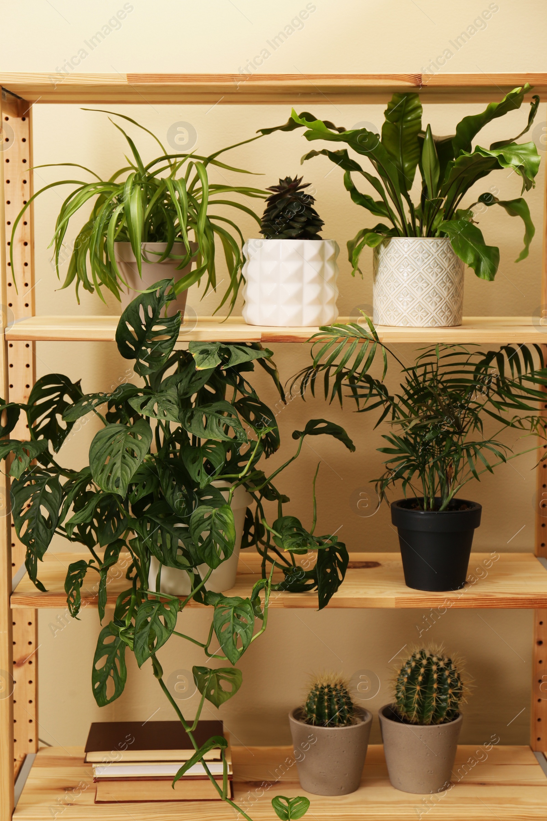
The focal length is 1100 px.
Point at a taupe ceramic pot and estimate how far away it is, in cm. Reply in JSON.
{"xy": [330, 754], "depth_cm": 170.3}
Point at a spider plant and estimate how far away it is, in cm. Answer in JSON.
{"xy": [150, 217], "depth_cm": 164.0}
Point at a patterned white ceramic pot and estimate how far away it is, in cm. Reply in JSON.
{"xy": [290, 282], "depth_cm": 159.5}
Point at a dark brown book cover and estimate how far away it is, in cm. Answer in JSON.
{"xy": [146, 735], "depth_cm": 178.8}
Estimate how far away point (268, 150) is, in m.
1.867
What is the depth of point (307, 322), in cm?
160.7
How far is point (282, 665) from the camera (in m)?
1.945
